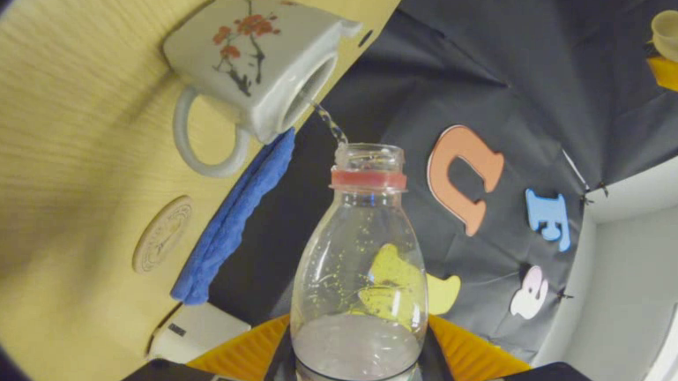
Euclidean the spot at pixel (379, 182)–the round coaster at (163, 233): 21 cm
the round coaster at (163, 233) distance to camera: 22 cm
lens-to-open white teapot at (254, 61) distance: 8 cm
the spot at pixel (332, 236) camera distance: 11 cm
